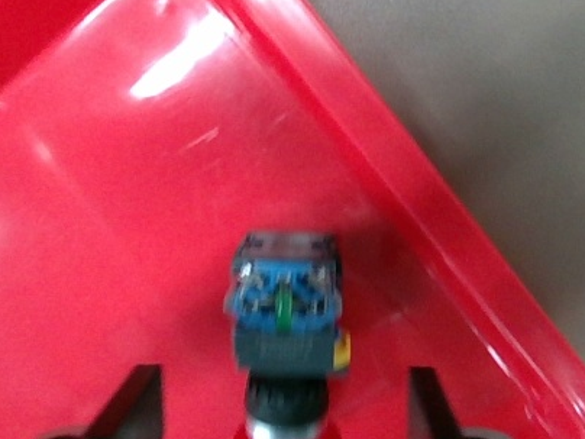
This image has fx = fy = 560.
Q: Is the red tray at x=115, y=94 leftwards compared to the claw? (yes/no)
A: yes
Q: How much more forward travel do the fingers need to be level with the red tray at x=115, y=94?
A: 3.4 cm
